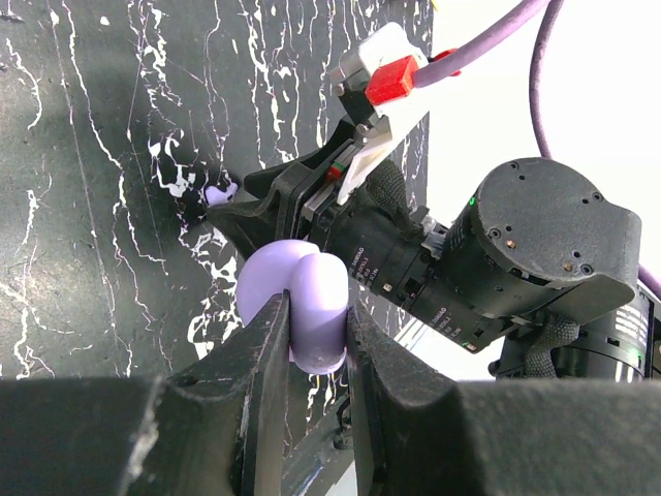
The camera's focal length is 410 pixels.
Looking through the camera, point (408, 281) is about 22.9 cm away.
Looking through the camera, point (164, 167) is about 26.9 cm away.
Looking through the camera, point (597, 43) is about 57.4 cm away.
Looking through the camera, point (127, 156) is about 24.5 cm away.
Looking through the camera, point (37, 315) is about 21.4 cm away.
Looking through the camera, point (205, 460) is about 5.4 cm away.
